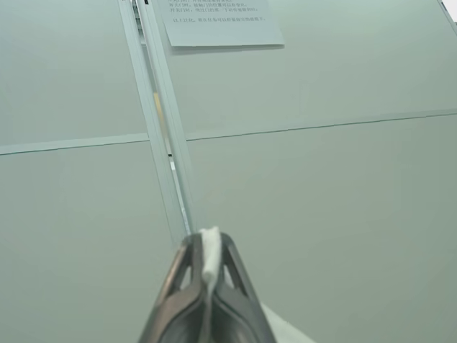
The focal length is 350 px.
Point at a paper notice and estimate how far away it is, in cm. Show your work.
Position in the image: (221, 16)
Edges: (159, 16), (272, 13)
Span in the image = √((272 − 159)² + (16 − 13)²) = 113 px
Physical span ≈ 25.8 cm
Depth = focal length × physical span ÷ span in the image = 350 × 25.8 ÷ 113 = 79.9 cm
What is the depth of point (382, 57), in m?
0.83
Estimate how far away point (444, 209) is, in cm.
77.2
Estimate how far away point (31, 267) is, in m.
0.56
